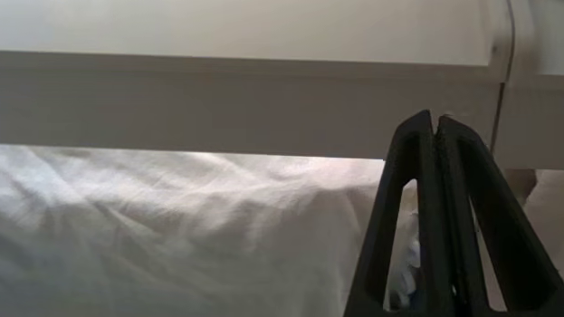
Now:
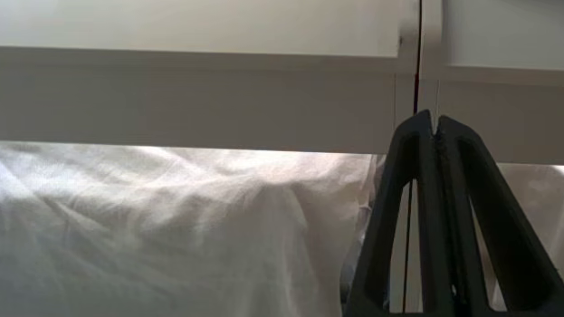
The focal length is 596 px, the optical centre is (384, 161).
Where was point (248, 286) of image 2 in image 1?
[299, 292]
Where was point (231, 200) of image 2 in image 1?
[285, 206]
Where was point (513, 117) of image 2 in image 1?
out of view
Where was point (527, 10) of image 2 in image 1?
out of view
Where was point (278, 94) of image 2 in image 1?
[362, 102]
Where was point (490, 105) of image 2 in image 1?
out of view
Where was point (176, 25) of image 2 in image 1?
[259, 33]
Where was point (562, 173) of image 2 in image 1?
out of view
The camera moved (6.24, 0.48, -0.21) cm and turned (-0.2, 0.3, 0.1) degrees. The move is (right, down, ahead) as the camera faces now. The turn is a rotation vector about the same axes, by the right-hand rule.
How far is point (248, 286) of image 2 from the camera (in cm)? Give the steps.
In image 1: (299, 292)
Lens distortion: small
Without the rotation = (299, 292) rotated by (0.2, -0.3, -0.1) degrees = (296, 290)
Shift in x = 296 − 248 = 48 px
Pixels from centre = 296 − 384 = -88 px
Depth = (focal length × move right − pixels from centre × move ahead) ÷ shift = (596 × 6.24 − (-88) × (-0.21)) ÷ 48 = (3719.04 − 18.48) ÷ 48 = 3700.56 ÷ 48 = 77.1 cm
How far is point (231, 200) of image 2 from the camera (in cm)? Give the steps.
In image 1: (285, 206)
Lens distortion: small
Without the rotation = (285, 206) rotated by (0.2, -0.3, -0.1) degrees = (282, 204)
Shift in x = 282 − 231 = 51 px
Pixels from centre = 282 − 384 = -102 px
Depth = (focal length × move right − pixels from centre × move ahead) ÷ shift = (596 × 6.24 − (-102) × (-0.21)) ÷ 51 = (3719.04 − 21.42) ÷ 51 = 3697.62 ÷ 51 = 72.5 cm
